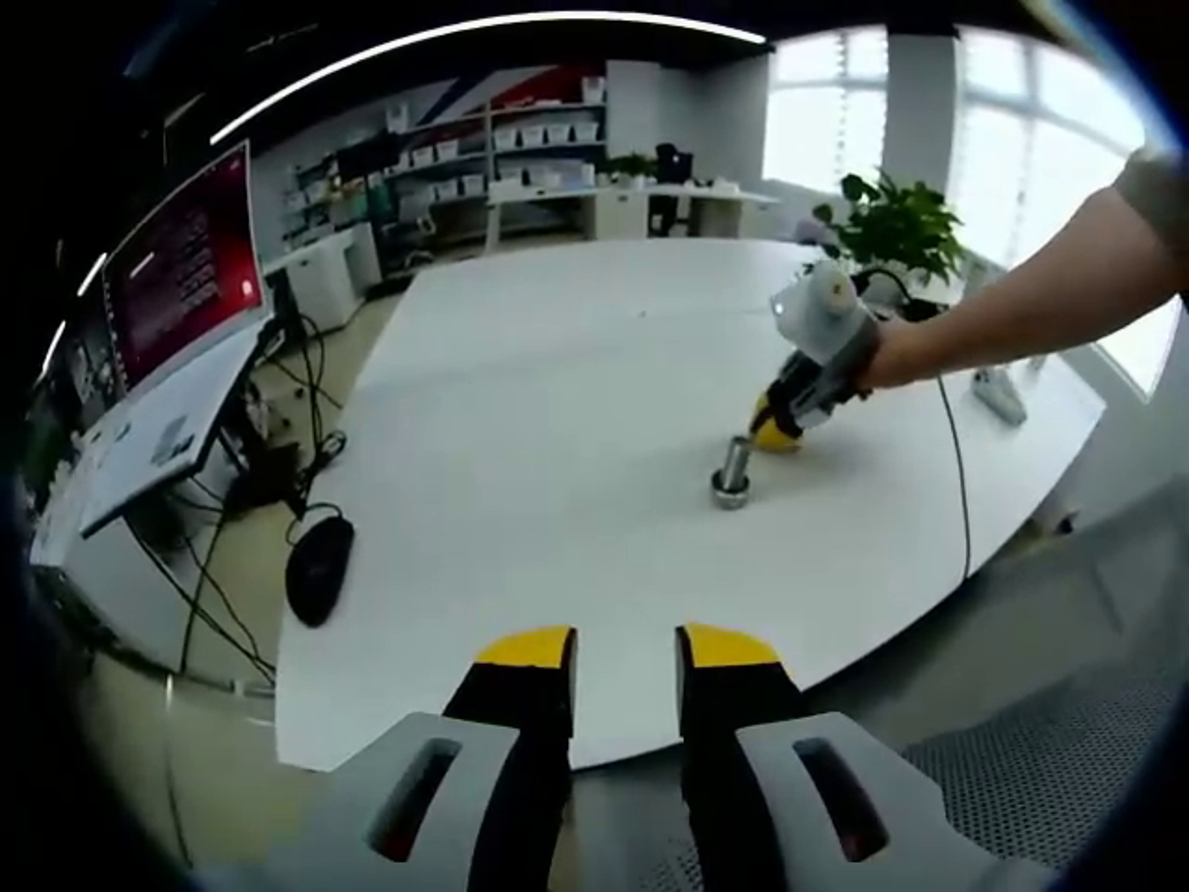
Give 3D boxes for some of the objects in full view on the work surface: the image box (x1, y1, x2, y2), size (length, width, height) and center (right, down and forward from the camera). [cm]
silver metal bolt: [710, 437, 751, 509], [3.0, 2.2, 6.5], [11.7, 2.7, 32.1] cm

